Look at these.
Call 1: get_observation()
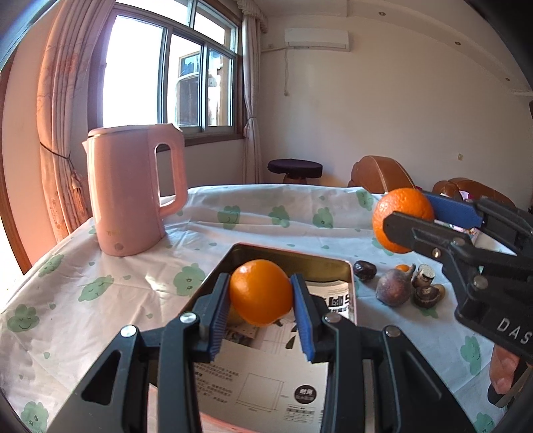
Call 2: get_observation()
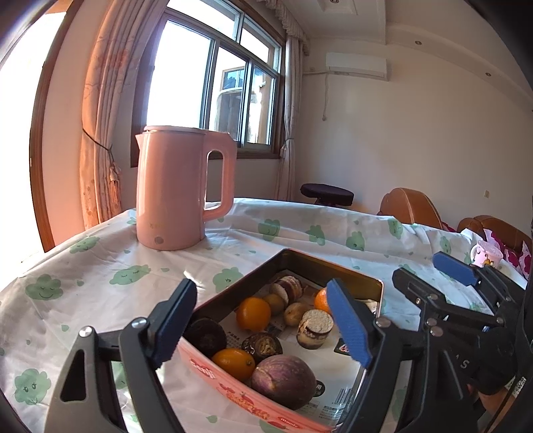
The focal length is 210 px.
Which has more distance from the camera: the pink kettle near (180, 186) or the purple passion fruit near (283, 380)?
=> pink kettle
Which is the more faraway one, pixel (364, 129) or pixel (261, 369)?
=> pixel (364, 129)
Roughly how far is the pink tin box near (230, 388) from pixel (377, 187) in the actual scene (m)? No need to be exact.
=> 2.59
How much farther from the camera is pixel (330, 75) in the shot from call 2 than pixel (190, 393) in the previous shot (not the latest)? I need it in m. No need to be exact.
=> 1.95
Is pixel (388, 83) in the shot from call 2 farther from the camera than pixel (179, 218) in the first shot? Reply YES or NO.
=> YES.
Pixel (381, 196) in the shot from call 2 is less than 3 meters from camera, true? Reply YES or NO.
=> YES.
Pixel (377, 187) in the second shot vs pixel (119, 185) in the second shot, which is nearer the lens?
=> pixel (119, 185) in the second shot
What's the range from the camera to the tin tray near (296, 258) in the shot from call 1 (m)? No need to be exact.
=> 0.24
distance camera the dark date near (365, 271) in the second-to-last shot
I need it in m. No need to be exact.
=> 0.25
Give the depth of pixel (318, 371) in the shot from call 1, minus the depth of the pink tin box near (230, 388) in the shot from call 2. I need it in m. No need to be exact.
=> 0.03
